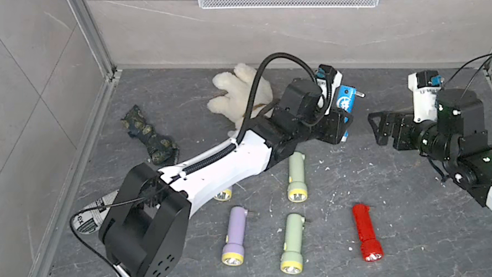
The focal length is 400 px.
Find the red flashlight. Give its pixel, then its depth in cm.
(371, 247), 85.0 cm
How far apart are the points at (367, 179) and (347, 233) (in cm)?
14.8
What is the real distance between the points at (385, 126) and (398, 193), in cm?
31.4
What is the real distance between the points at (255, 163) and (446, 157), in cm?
30.6
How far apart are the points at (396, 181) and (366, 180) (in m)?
0.07
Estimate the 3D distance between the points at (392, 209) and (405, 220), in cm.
3.7
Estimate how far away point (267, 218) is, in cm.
92.9
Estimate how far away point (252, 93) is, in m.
0.67
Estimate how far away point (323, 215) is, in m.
0.93
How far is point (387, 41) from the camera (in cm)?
120.1
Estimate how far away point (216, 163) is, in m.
0.55
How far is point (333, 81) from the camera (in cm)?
78.6
